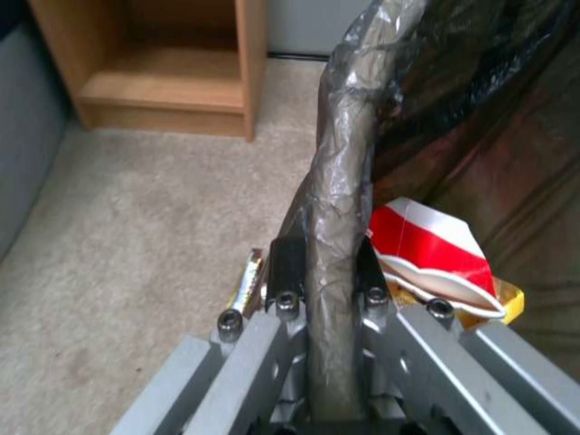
the spot at pixel <222, 28> vs the cup located at <432, 243> closest: the cup located at <432, 243>
the spot at pixel <512, 72>/the spot at pixel <402, 339> farther from lens: the spot at pixel <512, 72>
spatial distance the cup located at <432, 243> to the spot at pixel <512, 72>: 4.2 in
depth reading for the spot at pixel <338, 279>: 3.8 in
camera depth of the spot at pixel <502, 25>: 5.9 in
estimated depth of the spot at pixel <26, 383>: 15.7 in
the spot at pixel <412, 251> range from camera: 9.6 in
